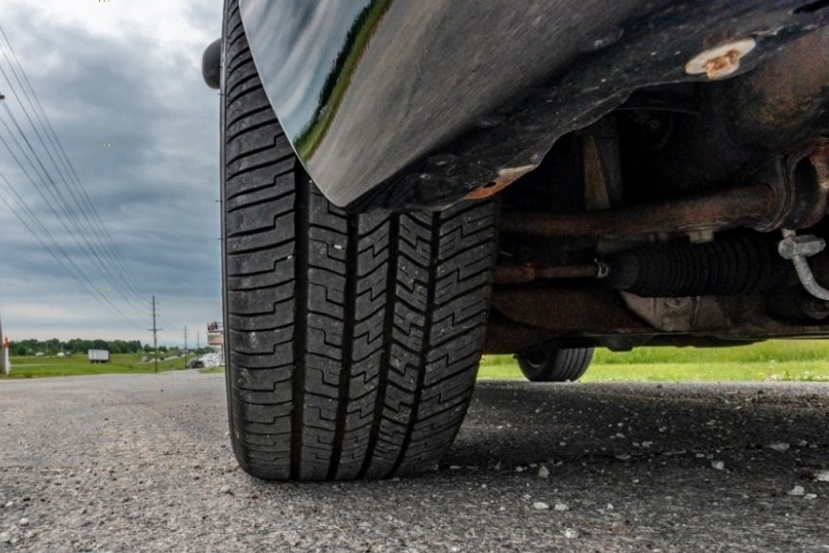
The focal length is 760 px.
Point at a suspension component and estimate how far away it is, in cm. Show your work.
Location: (699, 268)
Endpoints: (609, 274), (786, 264)
Span in the image = sqrt((786 - 609)^2 + (274 - 264)^2) = 177 px
True span: about 18.5 cm
Depth = focal length * true span / span in the image = 760 * 18.5 / 177 = 79.4 cm
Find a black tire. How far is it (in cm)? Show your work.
Location: (340, 309)
Endpoints: (225, 1), (402, 474)
Span in the image = sqrt((402 - 225)^2 + (474 - 1)^2) = 505 px
True span: about 46.3 cm
Depth = focal length * true span / span in the image = 760 * 46.3 / 505 = 69.7 cm
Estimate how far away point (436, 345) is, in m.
0.72
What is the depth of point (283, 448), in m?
0.75
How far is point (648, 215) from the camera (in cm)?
69.6
